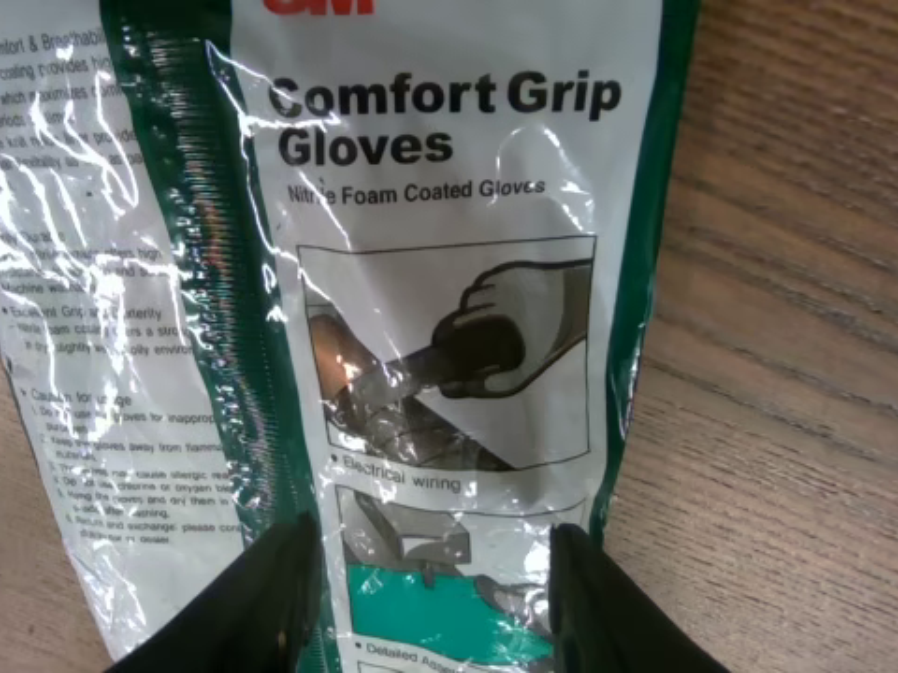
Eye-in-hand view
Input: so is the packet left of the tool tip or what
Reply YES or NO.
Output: YES
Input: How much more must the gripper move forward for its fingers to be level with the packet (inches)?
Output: 0.9
